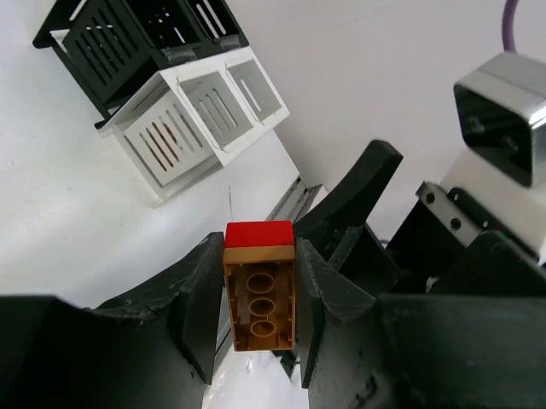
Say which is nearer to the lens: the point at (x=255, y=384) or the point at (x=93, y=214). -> The point at (x=93, y=214)
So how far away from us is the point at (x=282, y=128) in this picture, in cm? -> 72.9 cm
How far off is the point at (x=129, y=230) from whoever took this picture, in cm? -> 37.3 cm
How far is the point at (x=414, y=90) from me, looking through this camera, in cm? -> 59.1 cm
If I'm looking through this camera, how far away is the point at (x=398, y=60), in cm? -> 57.6 cm
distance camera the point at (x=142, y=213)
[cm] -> 39.2 cm
